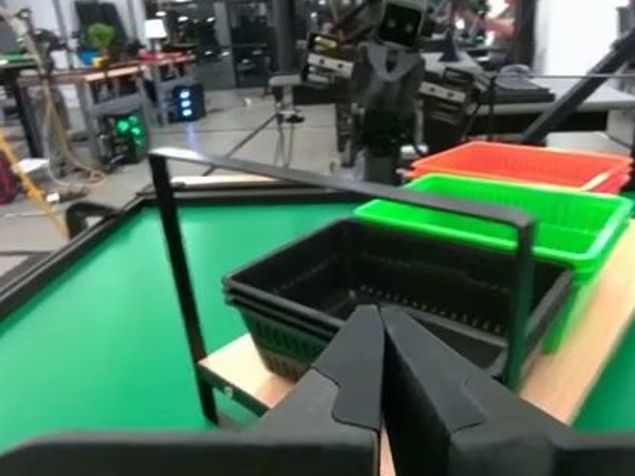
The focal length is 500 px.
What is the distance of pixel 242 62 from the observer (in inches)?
201.98

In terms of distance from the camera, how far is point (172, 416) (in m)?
0.327

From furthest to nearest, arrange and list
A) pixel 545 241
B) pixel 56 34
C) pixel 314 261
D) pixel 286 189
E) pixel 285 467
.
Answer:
pixel 56 34 → pixel 286 189 → pixel 545 241 → pixel 314 261 → pixel 285 467

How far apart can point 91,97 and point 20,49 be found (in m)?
0.715

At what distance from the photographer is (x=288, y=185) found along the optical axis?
77.1cm

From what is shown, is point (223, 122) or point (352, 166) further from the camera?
point (223, 122)

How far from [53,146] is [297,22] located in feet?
13.421

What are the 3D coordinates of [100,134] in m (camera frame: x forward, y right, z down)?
(4.624, -1.974, -0.946)

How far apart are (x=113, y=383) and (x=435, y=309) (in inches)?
9.52

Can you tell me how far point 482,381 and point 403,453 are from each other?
0.023 m

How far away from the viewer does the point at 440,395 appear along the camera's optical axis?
0.217 feet

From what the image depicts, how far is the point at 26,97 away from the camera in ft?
13.205

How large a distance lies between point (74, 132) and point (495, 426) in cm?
521.9

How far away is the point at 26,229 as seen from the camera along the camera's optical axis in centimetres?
323.8

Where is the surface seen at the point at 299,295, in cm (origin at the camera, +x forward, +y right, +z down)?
(28.3, -1.0, 3.3)

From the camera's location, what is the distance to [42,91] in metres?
4.094

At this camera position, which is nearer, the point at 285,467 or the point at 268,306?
the point at 285,467

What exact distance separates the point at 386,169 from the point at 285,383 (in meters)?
0.508

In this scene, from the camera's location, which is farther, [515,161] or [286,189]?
[286,189]

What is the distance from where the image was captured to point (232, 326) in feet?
1.403

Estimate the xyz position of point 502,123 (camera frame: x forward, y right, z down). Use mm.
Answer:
(1081, 405, -251)

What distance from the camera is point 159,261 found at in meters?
0.577

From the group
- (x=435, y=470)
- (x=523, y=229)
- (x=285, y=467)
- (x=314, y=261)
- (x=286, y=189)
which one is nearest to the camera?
(x=285, y=467)
